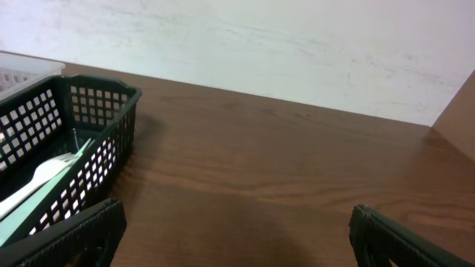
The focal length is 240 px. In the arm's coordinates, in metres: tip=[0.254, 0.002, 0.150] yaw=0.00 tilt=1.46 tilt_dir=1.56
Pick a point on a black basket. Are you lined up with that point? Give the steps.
Black basket: pixel (70, 110)
Where the gripper would land if lowered straight down: below the picture
Offset right in the picture ≈ -0.235 m
Offset up in the picture ≈ 0.253 m
Picture right, in the arm's axes = (cos(yaw), sin(yaw)) = (cos(0.00), sin(0.00)) = (1.000, 0.000)
Picture up, in the arm's axes = (-sin(yaw), cos(yaw)) = (0.000, 1.000)
Move = offset right * picture right + offset up * picture up = -0.235 * (1.000, 0.000) + 0.253 * (0.000, 1.000) = (-0.235, 0.253) m
Target = tip + move = (0.254, 0.002) + (-0.235, 0.253) = (0.019, 0.255) m
Length of the move = sqrt((-0.235)^2 + 0.253^2) = 0.345 m
Lined up (within 0.02 m)? 0.345 >= 0.02, so no
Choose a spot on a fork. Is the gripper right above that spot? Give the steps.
Fork: pixel (50, 167)
Where the gripper would land if lowered straight down: below the picture
Offset right in the picture ≈ -0.208 m
Offset up in the picture ≈ 0.156 m
Picture right, in the arm's axes = (cos(yaw), sin(yaw)) = (cos(0.00), sin(0.00)) = (1.000, 0.000)
Picture up, in the arm's axes = (-sin(yaw), cos(yaw)) = (0.000, 1.000)
Move = offset right * picture right + offset up * picture up = -0.208 * (1.000, 0.000) + 0.156 * (0.000, 1.000) = (-0.208, 0.156) m
Target = tip + move = (0.254, 0.002) + (-0.208, 0.156) = (0.046, 0.158) m
Length of the move = sqrt((-0.208)^2 + 0.156^2) = 0.260 m
Lined up (within 0.02 m)? 0.260 >= 0.02, so no
